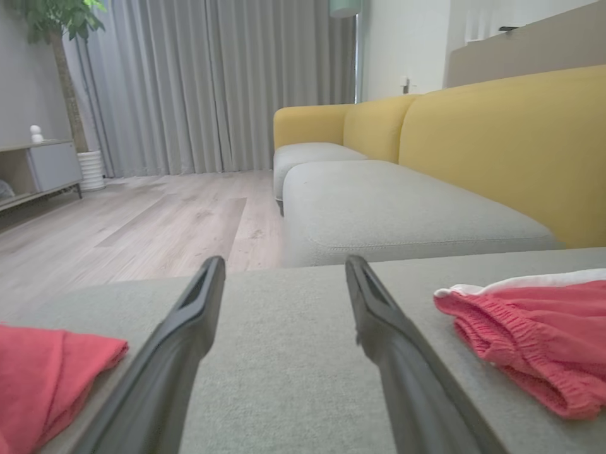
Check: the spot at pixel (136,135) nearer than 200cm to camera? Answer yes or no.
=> no
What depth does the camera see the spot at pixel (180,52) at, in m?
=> 3.18m
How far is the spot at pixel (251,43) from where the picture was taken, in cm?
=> 323cm
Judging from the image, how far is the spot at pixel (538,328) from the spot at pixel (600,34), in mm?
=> 1176mm
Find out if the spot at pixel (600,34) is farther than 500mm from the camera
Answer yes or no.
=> yes
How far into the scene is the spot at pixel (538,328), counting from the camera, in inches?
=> 9in
